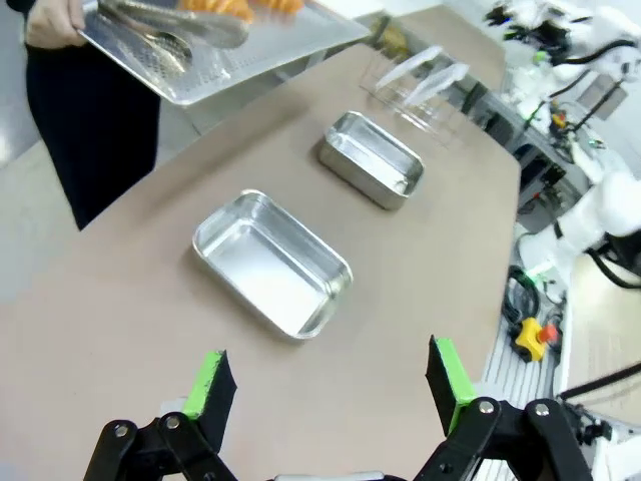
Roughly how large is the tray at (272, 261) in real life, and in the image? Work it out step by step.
True size: about 19.8 cm
Edges: (212, 214), (333, 312)
Size in the image = sqrt((333 - 212)^2 + (312 - 214)^2) = 156 px
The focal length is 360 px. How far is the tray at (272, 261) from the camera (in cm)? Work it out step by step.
Distance from the camera = focal length * true size / size in the image = 360 * 19.8 / 156 = 45.7 cm
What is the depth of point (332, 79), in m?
0.786
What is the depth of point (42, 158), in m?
1.258
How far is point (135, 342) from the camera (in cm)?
36.8
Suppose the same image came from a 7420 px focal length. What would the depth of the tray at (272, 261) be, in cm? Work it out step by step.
Distance from the camera = focal length * true size / size in the image = 7420 * 19.8 / 156 = 941.8 cm
